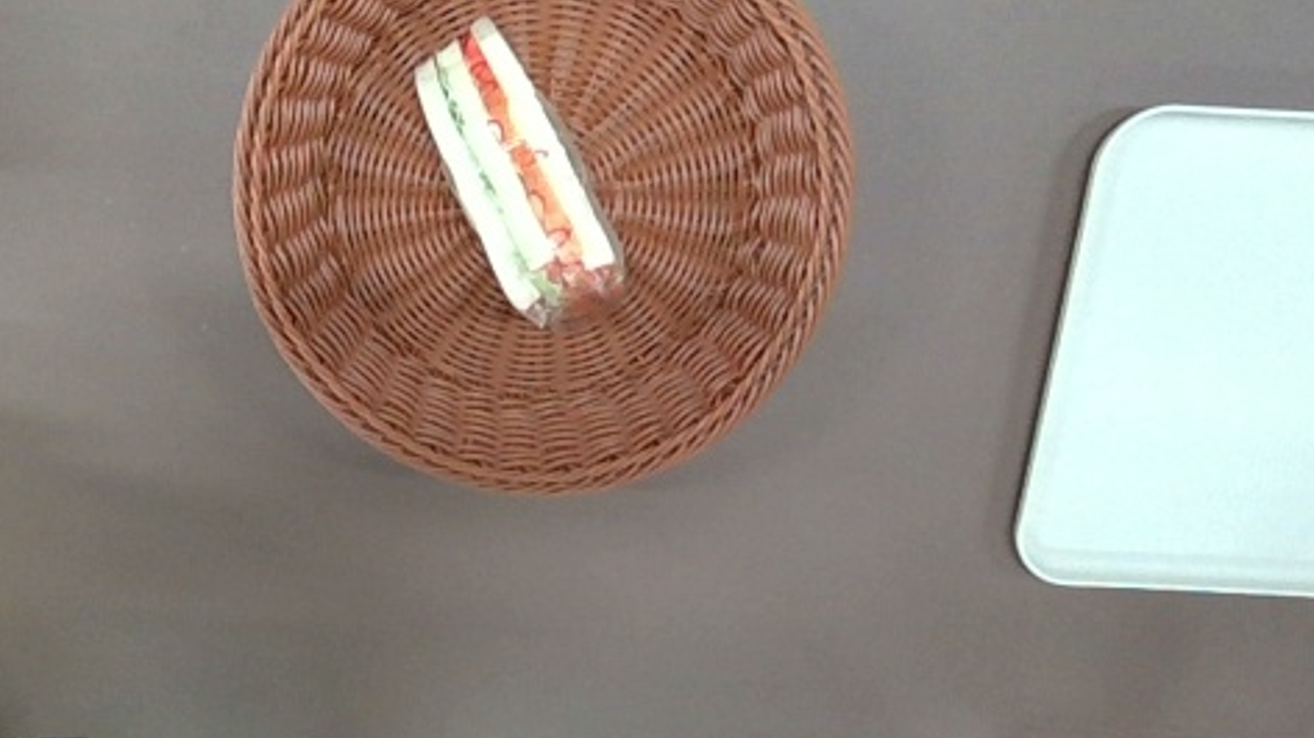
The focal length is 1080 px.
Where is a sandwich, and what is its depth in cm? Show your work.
Position in the image: (519, 174)
Edges: (457, 198), (570, 144)
Size in pixels = √((570 − 457)² + (198 − 144)²) = 125 px
Actual size ≈ 5.4 cm
Depth = focal length × actual size ÷ size in pixels = 1080 × 5.4 ÷ 125 = 46.7 cm
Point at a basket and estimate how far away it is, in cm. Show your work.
Position in the image: (357, 346)
Edges: (233, 165), (851, 196)
Size in pixels = √((851 − 233)² + (196 − 165)²) = 619 px
Actual size ≈ 29.0 cm
Depth = focal length × actual size ÷ size in pixels = 1080 × 29.0 ÷ 619 = 50.6 cm
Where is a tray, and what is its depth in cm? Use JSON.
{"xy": [1231, 346], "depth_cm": 57.8}
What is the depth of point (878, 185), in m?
0.558
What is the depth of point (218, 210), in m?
0.570
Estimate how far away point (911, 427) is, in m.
0.598
